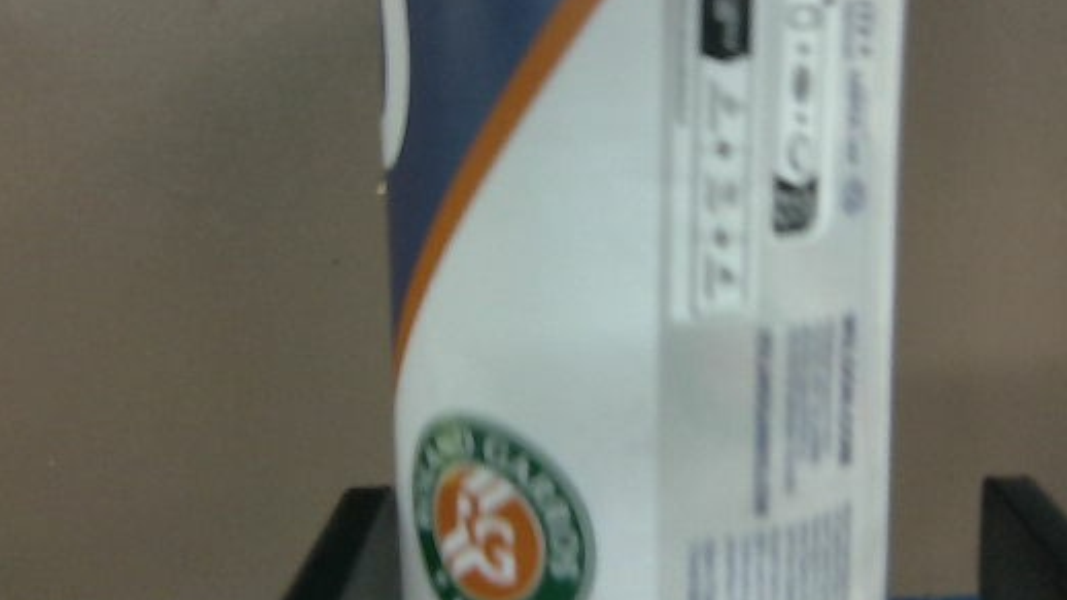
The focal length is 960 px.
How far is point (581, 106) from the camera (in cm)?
10.5
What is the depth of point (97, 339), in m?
0.184
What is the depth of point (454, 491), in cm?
11.7
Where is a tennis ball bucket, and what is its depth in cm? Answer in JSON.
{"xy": [649, 178], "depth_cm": 10.5}
